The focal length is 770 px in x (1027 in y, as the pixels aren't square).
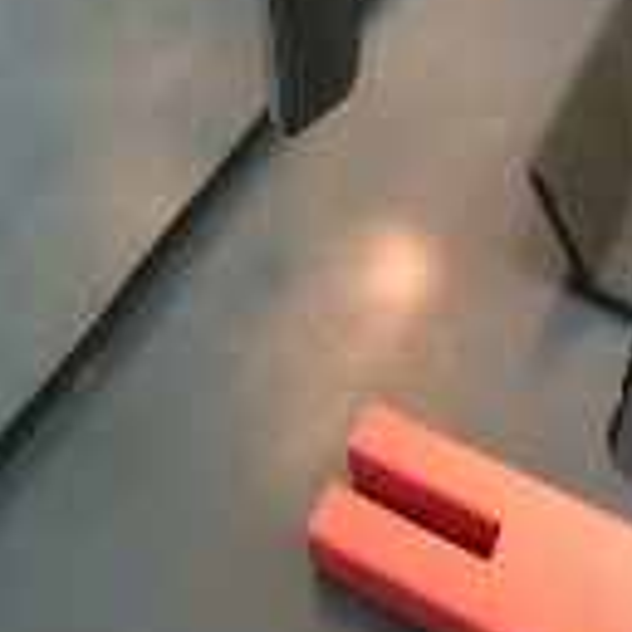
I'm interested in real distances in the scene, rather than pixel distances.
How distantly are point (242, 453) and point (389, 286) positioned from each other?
7.2cm

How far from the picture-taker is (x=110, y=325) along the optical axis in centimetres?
28.6

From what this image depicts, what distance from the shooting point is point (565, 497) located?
209mm

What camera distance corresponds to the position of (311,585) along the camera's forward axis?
0.731 feet

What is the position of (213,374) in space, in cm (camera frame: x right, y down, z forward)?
(-3.5, 1.6, 27.1)

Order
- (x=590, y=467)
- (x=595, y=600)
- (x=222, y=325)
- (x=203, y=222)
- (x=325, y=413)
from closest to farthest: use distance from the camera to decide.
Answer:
(x=595, y=600) → (x=590, y=467) → (x=325, y=413) → (x=222, y=325) → (x=203, y=222)

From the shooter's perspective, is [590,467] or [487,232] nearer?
[590,467]

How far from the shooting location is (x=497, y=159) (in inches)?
12.31

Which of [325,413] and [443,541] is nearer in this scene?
[443,541]

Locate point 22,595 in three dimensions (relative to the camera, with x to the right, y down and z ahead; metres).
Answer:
(-0.087, 0.063, 0.235)

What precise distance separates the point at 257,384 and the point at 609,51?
16.2cm

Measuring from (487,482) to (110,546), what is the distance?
116 millimetres

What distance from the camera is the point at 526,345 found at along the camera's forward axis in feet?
0.85

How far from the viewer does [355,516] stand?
216 millimetres

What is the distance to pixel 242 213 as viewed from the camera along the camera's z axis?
1.027 ft

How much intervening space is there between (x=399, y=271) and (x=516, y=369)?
55mm

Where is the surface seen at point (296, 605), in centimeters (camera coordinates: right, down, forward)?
(-0.5, 6.3, 22.0)

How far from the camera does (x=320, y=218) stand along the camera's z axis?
1.006 ft

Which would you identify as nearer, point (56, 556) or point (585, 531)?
point (585, 531)

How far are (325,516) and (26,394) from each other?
0.11 metres

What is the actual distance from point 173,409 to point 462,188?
0.424ft

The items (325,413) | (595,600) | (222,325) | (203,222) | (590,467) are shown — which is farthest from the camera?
(203,222)

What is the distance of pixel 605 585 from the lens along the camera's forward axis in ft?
0.63
